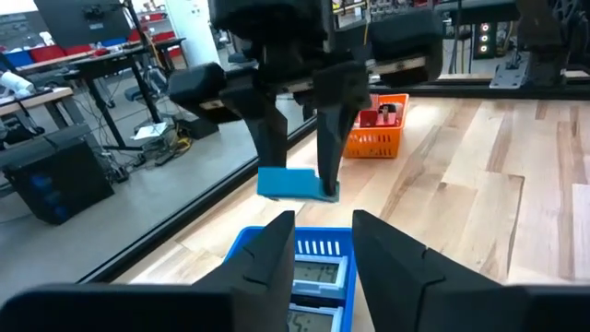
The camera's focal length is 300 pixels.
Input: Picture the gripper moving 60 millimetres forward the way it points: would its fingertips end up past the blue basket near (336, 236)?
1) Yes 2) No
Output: 2
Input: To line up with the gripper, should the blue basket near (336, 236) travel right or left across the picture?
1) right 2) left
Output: 2
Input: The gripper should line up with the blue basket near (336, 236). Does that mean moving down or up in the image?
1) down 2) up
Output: 1
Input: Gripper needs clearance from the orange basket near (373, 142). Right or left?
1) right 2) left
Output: 2
